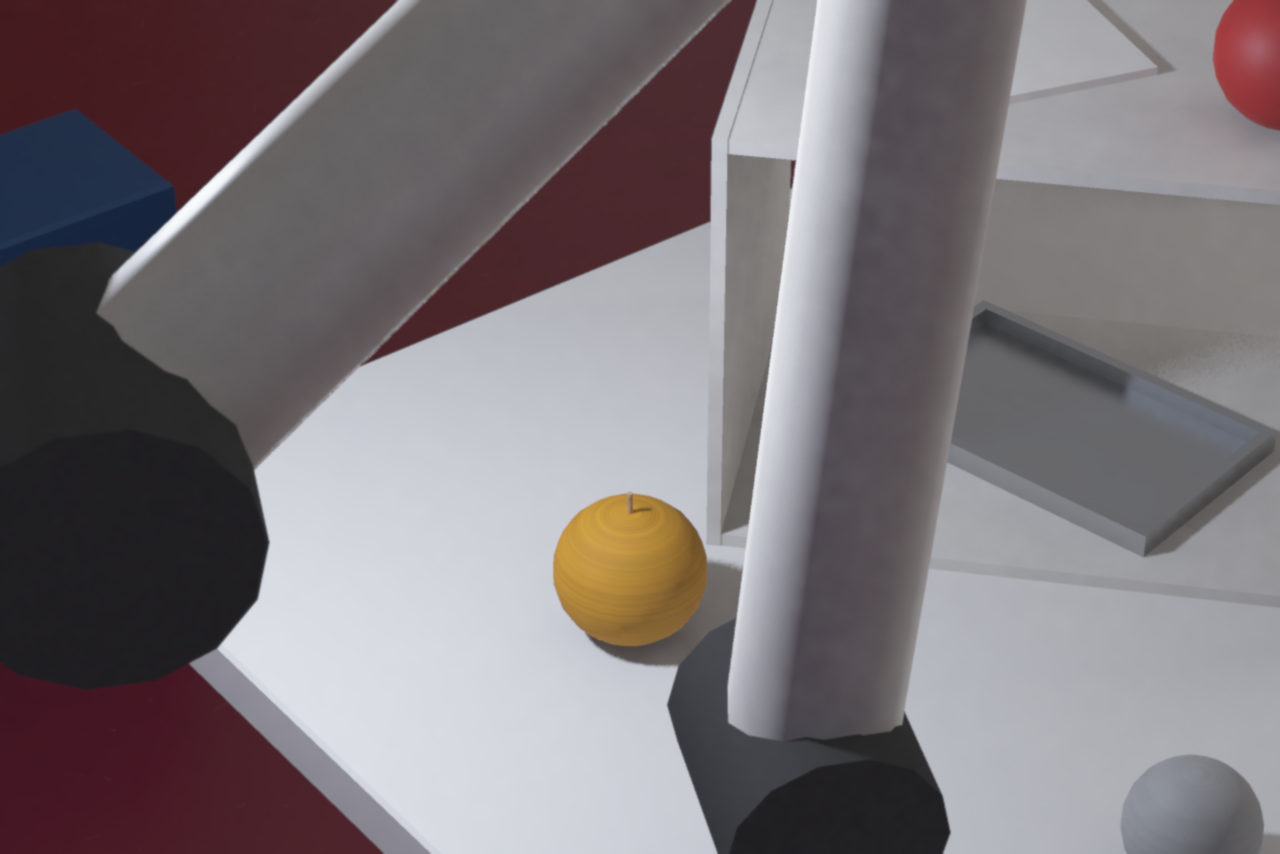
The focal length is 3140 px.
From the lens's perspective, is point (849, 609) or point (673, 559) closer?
point (849, 609)

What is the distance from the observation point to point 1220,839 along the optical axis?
3.864 ft

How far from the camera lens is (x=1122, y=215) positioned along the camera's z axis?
162.0 cm

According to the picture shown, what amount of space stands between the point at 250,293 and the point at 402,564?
1.990ft

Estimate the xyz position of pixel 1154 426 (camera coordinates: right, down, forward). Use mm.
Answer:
(238, 0, 1450)

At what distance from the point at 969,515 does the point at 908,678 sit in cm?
34.0

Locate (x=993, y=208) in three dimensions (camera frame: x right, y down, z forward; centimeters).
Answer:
(18.3, -11.3, 162.6)

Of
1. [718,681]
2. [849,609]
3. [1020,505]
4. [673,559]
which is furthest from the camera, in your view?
[1020,505]

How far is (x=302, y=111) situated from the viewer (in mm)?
803

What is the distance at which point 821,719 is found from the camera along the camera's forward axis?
104.9 cm

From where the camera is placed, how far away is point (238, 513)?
0.77 metres

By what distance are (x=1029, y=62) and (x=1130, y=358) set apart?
0.758 feet

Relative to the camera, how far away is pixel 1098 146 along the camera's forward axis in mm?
1268

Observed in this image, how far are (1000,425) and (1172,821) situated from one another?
311 millimetres

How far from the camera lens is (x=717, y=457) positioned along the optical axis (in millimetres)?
1364

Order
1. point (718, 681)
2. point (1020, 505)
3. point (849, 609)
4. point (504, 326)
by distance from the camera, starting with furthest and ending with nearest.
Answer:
point (504, 326), point (1020, 505), point (718, 681), point (849, 609)

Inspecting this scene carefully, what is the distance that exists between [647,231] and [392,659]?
2.06 meters

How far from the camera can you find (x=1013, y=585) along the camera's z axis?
4.492ft

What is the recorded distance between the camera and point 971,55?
912mm

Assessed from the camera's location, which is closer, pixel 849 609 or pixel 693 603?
pixel 849 609

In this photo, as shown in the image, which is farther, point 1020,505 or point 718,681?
point 1020,505

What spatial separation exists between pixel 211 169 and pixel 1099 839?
2362 millimetres

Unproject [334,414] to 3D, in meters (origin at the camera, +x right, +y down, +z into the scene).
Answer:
(-0.144, -0.006, 1.475)
